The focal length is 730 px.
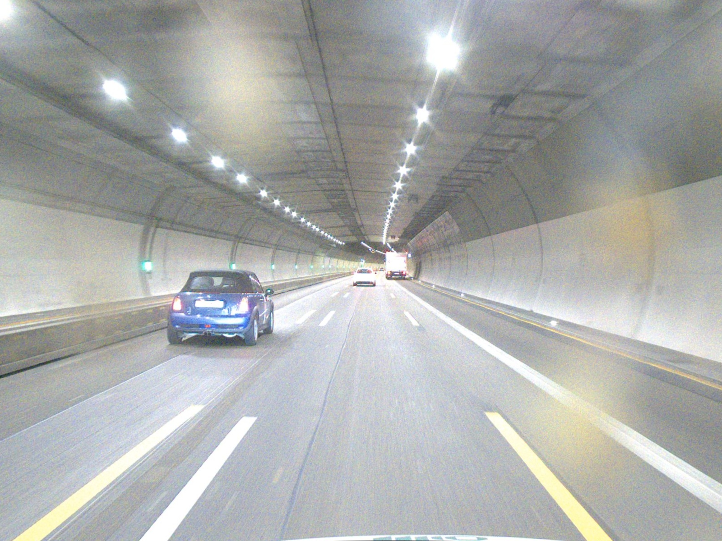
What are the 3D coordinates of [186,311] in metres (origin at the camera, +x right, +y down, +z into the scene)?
(-3.02, 0.68, 12.76)

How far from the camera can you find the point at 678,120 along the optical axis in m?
12.6

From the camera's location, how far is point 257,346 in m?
13.8

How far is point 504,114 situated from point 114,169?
13968mm

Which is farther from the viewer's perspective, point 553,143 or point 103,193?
point 103,193

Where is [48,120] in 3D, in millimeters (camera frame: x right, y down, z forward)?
(-7447, -3404, 17674)

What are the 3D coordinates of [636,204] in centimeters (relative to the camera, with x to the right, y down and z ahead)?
(612, -139, 1592)

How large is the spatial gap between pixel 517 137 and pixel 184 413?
15095mm

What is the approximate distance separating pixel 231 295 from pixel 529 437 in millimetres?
7388

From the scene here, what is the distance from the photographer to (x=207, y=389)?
9.28 metres

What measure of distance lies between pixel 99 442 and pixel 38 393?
9.30 ft

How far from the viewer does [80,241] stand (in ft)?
82.2

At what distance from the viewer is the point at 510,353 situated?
13.2 metres

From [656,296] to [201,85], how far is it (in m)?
10.5

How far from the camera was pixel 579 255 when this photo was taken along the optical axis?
20.8 meters

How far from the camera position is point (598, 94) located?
1480 cm

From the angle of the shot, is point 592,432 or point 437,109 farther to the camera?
point 437,109

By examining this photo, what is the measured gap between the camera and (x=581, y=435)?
6.67m

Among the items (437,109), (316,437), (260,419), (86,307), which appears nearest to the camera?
(316,437)

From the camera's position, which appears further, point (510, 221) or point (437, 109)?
point (510, 221)

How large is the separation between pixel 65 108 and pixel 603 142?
39.2ft

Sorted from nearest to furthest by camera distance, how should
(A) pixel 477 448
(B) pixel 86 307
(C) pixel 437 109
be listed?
(A) pixel 477 448, (C) pixel 437 109, (B) pixel 86 307

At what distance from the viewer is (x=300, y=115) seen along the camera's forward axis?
19.0m
